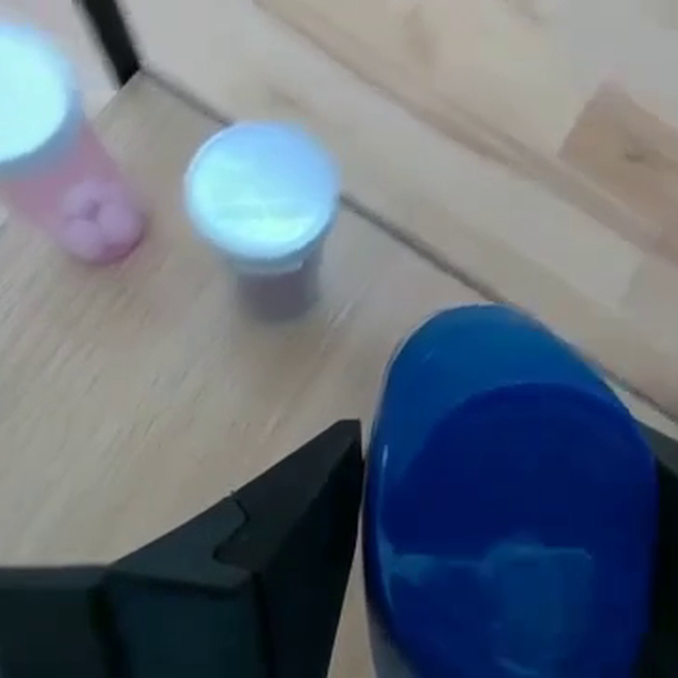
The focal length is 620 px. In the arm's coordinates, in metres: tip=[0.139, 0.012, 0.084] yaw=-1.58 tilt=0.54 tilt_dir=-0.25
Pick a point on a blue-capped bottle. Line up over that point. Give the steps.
Blue-capped bottle: at (511, 494)
Spot straight below the gripper: (487, 446)
Error right in the image ~ -0.005 m, ignoring height (the point only appears right of the landing spot because of the viewpoint)
Error up in the image ~ -0.005 m
Image right, in the arm's axes = (cos(yaw), sin(yaw)) = (cos(-1.58), sin(-1.58)) = (-0.009, -1.000)
Image up, in the arm's axes = (-sin(yaw), cos(yaw)) = (1.000, -0.009)
Move = error right * image right + error up * image up = -0.005 * (-0.009, -1.000) + (-0.005) * (1.000, -0.009) = (-0.005, 0.005) m
New position = tip + move = (0.139, 0.012) + (-0.005, 0.005) = (0.134, 0.017) m
Length of the move = sqrt((-0.005)**2 + 0.005**2) = 0.007 m
Lined up before the move (within 0.02 m)? 0.007 < 0.02, so yes
